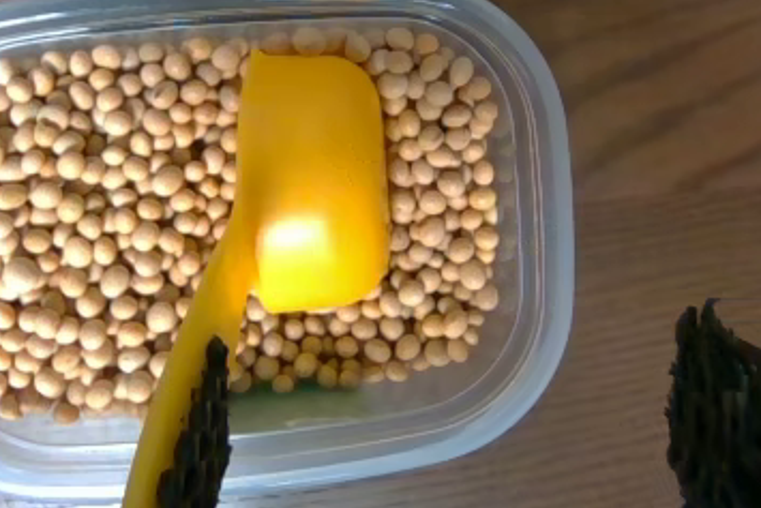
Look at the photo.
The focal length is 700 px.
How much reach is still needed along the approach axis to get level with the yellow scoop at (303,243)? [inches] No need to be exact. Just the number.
2
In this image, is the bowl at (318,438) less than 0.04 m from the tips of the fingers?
no
